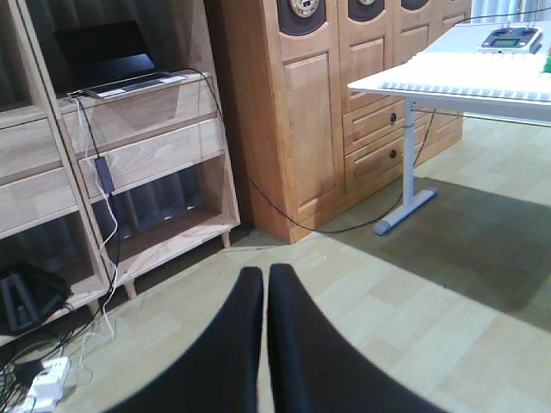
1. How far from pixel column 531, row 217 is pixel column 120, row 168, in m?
Roughly 1.660 meters.
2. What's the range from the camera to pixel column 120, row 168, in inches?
Roughly 57.1 inches.
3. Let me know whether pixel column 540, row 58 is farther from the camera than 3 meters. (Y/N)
N.
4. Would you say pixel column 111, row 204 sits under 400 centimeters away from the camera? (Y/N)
Y.
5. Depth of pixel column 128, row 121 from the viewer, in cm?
Roughly 143.0 centimeters.
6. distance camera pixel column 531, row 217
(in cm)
Roughly 180.9 centimeters.
